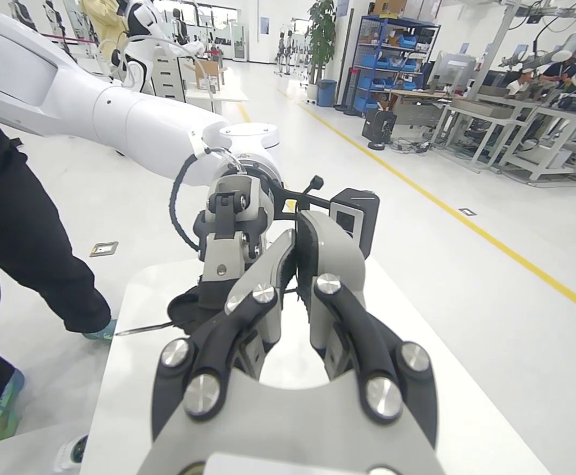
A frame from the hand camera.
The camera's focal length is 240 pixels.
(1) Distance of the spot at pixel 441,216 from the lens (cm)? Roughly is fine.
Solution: about 213 centimeters
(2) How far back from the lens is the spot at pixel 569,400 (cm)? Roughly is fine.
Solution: about 106 centimeters
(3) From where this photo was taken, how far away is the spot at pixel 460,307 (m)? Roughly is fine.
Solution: about 1.40 meters
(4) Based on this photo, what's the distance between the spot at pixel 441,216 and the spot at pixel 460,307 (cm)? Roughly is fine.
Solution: about 103 centimeters
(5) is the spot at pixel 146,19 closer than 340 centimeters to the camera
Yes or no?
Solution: yes
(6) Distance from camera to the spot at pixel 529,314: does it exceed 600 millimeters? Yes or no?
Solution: yes
